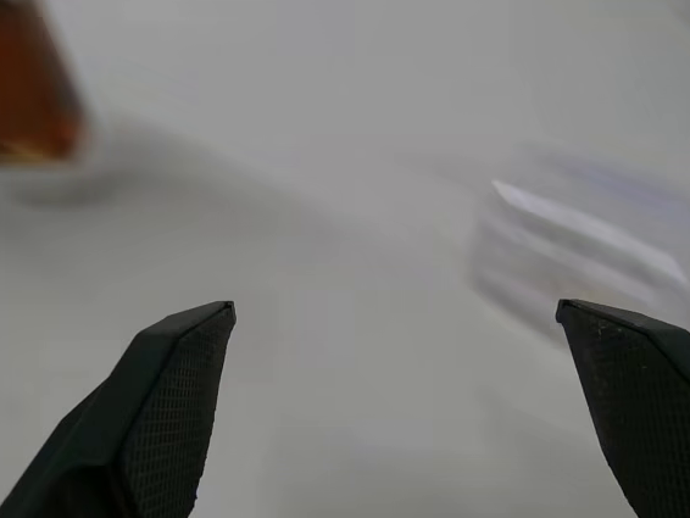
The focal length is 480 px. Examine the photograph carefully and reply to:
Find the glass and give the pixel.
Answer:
(599, 252)

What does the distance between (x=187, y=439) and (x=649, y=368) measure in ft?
0.237

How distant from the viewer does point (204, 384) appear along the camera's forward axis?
0.083m

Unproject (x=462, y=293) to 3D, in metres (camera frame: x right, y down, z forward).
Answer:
(0.053, 0.016, 0.217)

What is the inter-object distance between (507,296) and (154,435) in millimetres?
180

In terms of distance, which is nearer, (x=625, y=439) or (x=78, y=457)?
(x=78, y=457)

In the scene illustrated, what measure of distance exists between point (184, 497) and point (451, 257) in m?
0.179

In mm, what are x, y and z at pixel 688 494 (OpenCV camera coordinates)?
(46, 32, 63)

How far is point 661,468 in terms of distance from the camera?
0.069 metres

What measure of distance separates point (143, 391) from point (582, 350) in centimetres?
7.9

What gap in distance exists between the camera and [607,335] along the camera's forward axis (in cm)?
8.5

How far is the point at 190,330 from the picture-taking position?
8.0cm

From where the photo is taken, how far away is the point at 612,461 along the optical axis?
8.2 centimetres

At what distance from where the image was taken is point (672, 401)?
67 mm

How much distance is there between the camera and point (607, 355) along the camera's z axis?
0.276 ft

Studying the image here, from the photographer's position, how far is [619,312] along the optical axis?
8.9 centimetres
